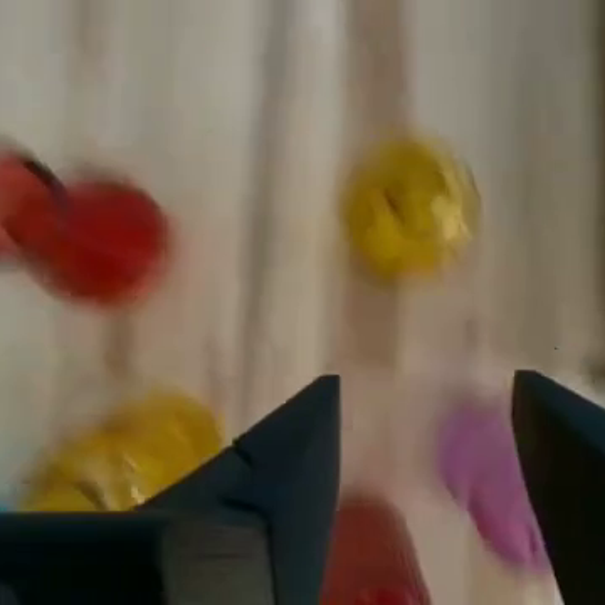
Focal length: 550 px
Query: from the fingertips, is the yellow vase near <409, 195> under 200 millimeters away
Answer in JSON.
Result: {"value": true}
